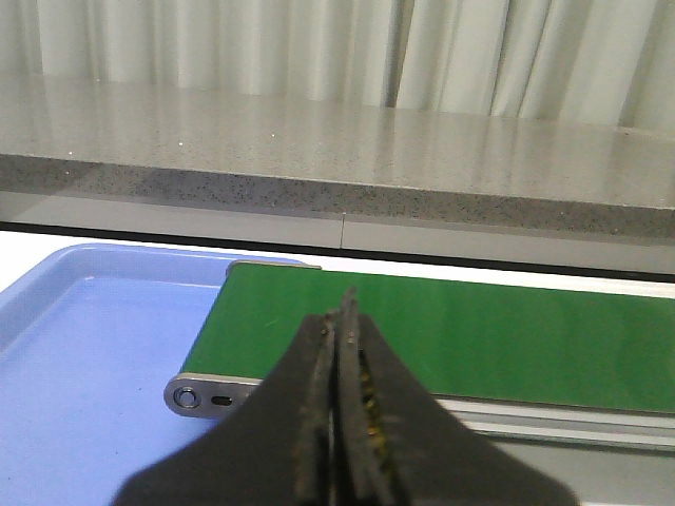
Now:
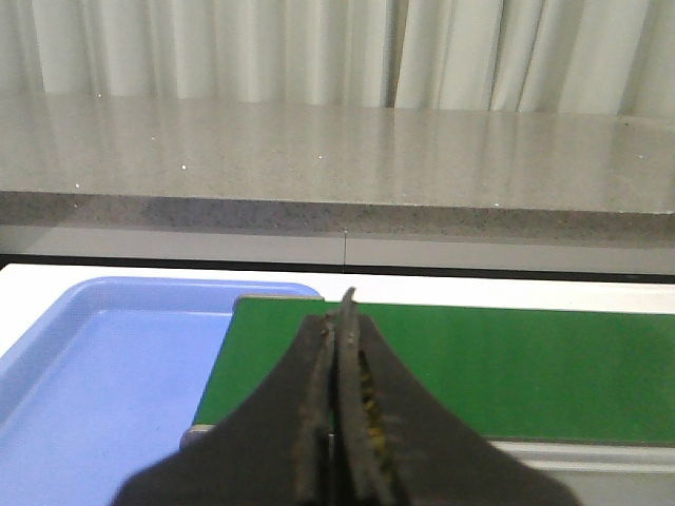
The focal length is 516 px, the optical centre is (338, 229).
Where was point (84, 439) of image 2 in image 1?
[61, 396]
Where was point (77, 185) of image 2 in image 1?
[70, 152]
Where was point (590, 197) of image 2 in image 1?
[592, 191]
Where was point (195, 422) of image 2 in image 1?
[181, 371]
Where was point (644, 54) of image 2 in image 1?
[646, 67]
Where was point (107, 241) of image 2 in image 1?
[97, 212]
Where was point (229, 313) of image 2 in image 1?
[221, 283]
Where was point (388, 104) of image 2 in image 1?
[389, 104]
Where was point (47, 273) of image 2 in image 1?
[34, 240]
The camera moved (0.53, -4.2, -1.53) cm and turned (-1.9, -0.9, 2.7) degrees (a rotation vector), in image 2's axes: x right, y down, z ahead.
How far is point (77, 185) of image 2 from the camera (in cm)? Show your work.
Same point in image 1: (70, 152)
Lens distortion: small
Corrected for the turn = (70, 152) rotated by (1.9, 0.9, -2.7) degrees = (75, 148)
Disparity in y = 148 - 185 = -37 px
Pixels from centre = 148 - 229 = -81 px
Depth = (focal length * move down - pixels from centre * move ahead) / disparity = (516 * (-4.2) - (-81) * (-1.53)) / (-37) = (-2167.2 - 123.93) / (-37) = -2291.13 / (-37) = 61.9 cm
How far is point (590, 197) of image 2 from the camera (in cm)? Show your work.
Same point in image 1: (592, 191)
Lens distortion: small
Corrected for the turn = (592, 191) rotated by (1.9, 0.9, -2.7) degrees = (601, 161)
Disparity in y = 161 - 197 = -36 px
Pixels from centre = 161 - 229 = -68 px
Depth = (focal length * move down - pixels from centre * move ahead) / disparity = (516 * (-4.2) - (-68) * (-1.53)) / (-36) = (-2167.2 - 104.04) / (-36) = -2271.24 / (-36) = 63.1 cm
